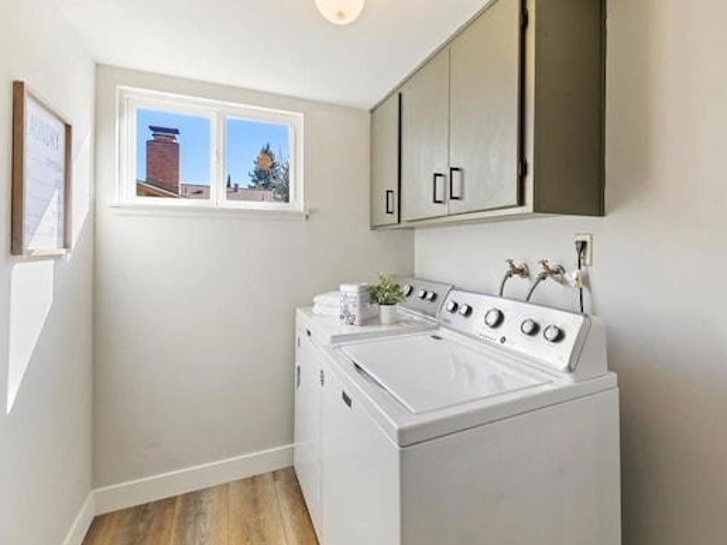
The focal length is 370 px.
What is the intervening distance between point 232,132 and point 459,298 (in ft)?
5.36

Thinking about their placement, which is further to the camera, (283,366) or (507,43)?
(283,366)

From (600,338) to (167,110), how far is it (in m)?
2.33

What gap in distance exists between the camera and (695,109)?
3.27 feet

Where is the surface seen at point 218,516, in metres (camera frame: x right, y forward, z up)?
(-0.70, 1.87, -1.20)

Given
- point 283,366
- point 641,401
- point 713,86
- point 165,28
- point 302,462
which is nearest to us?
point 713,86

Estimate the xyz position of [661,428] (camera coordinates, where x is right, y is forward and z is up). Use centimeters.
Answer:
(94, 109, -49)

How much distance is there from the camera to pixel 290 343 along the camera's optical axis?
7.41ft

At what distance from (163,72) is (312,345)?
5.26ft

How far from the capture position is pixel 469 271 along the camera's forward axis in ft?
6.32

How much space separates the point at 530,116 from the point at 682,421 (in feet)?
3.40

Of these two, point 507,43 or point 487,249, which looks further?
point 487,249

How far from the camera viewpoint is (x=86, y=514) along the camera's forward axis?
1.82 metres

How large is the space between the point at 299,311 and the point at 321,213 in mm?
620

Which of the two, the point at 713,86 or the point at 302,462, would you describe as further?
the point at 302,462

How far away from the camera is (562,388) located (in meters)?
0.94

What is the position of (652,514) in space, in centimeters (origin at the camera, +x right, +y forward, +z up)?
(92, 110, -77)

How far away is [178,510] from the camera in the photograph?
1930 millimetres

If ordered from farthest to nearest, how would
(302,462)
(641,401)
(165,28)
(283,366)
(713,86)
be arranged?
1. (283,366)
2. (302,462)
3. (165,28)
4. (641,401)
5. (713,86)

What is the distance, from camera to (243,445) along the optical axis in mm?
2177

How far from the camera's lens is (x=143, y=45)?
174cm

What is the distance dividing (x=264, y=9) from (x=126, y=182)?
45.9 inches

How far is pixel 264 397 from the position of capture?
221 cm
